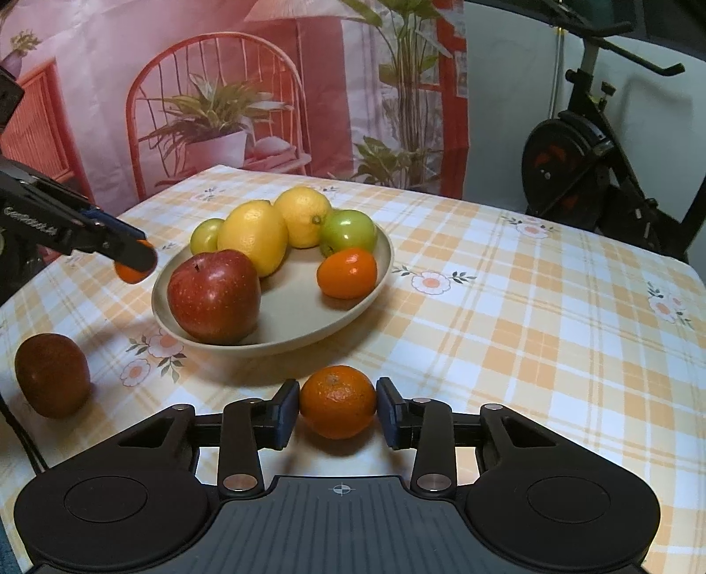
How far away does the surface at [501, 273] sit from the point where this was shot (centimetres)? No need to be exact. roughly 25 centimetres
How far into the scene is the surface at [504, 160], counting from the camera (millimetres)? roughly 1222 millimetres
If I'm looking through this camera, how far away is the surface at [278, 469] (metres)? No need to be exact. roughly 0.15 metres
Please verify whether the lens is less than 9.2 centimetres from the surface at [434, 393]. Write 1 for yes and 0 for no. 0
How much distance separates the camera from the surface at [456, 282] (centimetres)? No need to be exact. roughly 25 centimetres
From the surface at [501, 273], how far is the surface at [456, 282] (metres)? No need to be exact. roughly 0.04 metres
